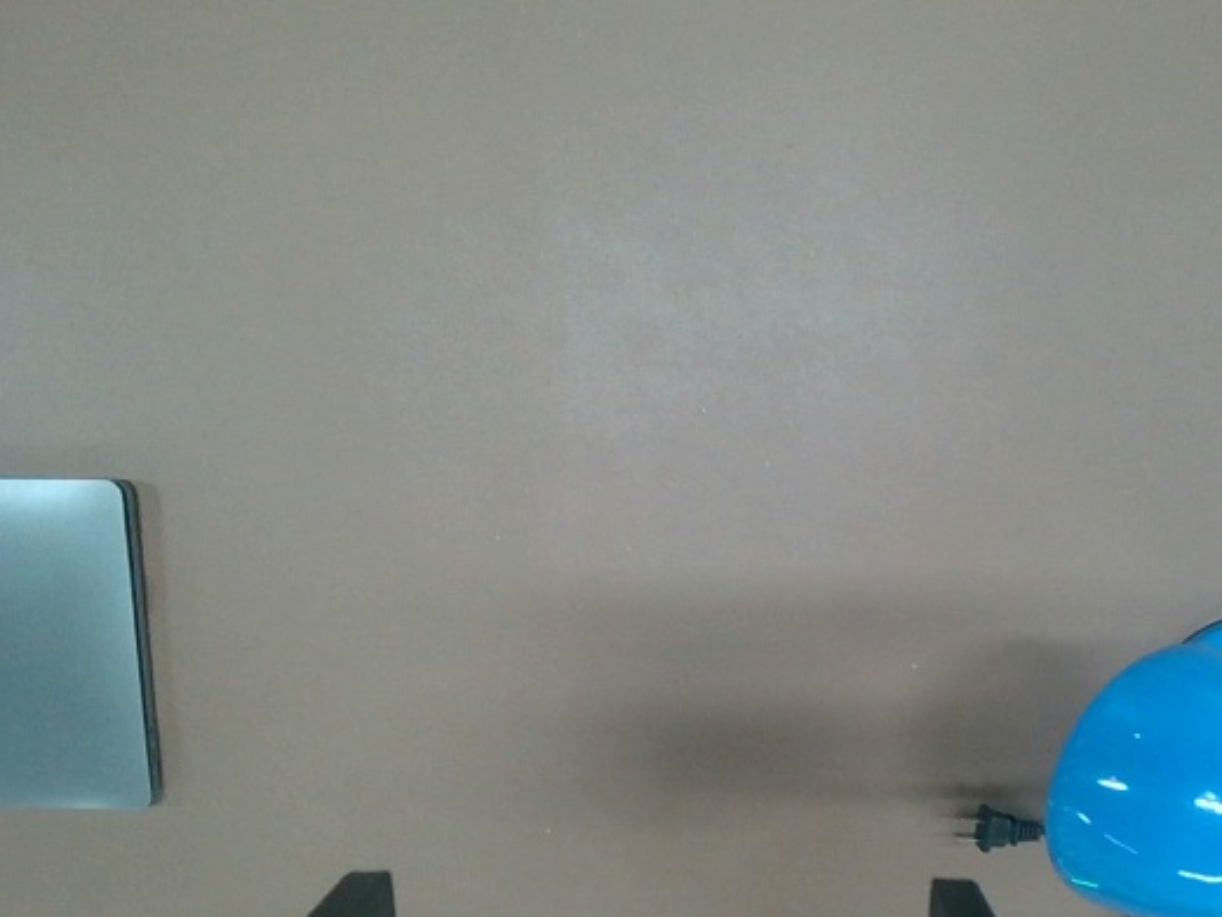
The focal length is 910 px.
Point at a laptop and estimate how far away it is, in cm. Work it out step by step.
Position in the image: (64, 718)
Opposite edges: (66, 480), (66, 807)
Size in pixels = 807 − 480 = 327 px
Physical size ≈ 21.2 cm
Distance from the camera = focal length × physical size / size in pixels = 910 × 21.2 / 327 = 59.0 cm
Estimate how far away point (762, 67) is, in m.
0.51
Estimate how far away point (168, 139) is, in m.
0.53
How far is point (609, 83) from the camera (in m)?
0.52
